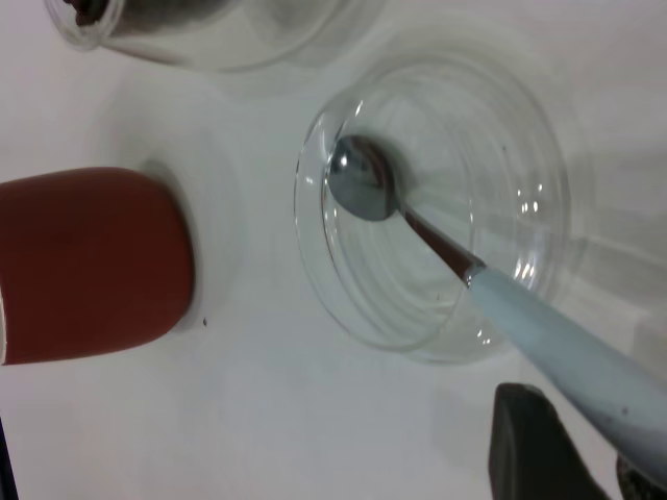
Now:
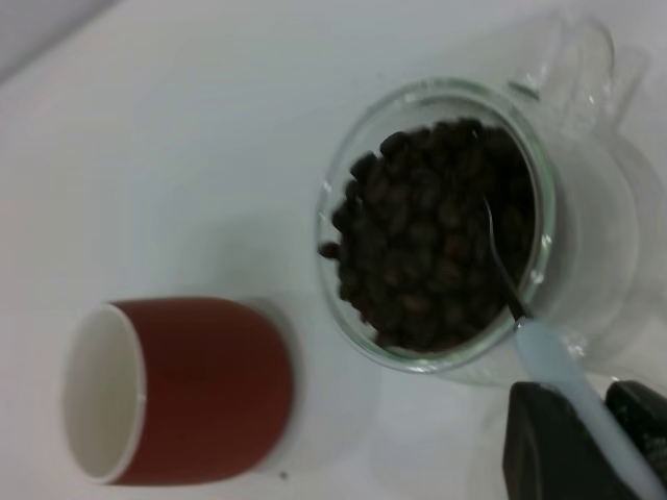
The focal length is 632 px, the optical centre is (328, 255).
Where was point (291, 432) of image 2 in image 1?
[202, 277]
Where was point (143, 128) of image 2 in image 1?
[39, 46]
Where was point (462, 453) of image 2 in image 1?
[310, 229]
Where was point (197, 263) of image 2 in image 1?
[104, 153]
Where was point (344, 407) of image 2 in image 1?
[227, 233]
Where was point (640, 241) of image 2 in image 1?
out of view
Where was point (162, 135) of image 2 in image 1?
[51, 44]
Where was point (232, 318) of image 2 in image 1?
[101, 179]
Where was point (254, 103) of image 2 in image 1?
out of view
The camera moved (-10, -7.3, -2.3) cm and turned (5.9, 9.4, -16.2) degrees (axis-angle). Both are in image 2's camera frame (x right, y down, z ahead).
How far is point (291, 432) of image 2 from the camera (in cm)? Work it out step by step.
Match in image 1: (202, 277)
Lens distortion: small
Without the rotation = (202, 277) rotated by (-5.9, -9.4, 16.2) degrees = (79, 291)
Shift in x = 79 - 291 = -212 px
Pixels from centre = 79 - 328 = -249 px
Depth = (focal length * move right - pixels from centre * move ahead) / shift = (632 * (-10) - (-249) * (-2.3)) / (-212) = (-6320 - 572.7) / (-212) = -6892.7 / (-212) = 32.5 cm
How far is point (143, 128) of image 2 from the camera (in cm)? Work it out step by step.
Match in image 1: (39, 46)
Lens distortion: small
Without the rotation = (39, 46) rotated by (-5.9, -9.4, 16.2) degrees = (-16, 11)
Shift in x = -16 - 143 = -159 px
Pixels from centre = -16 - 328 = -344 px
Depth = (focal length * move right - pixels from centre * move ahead) / shift = (632 * (-10) - (-344) * (-2.3)) / (-159) = (-6320 - 791.2) / (-159) = -7111.2 / (-159) = 44.7 cm
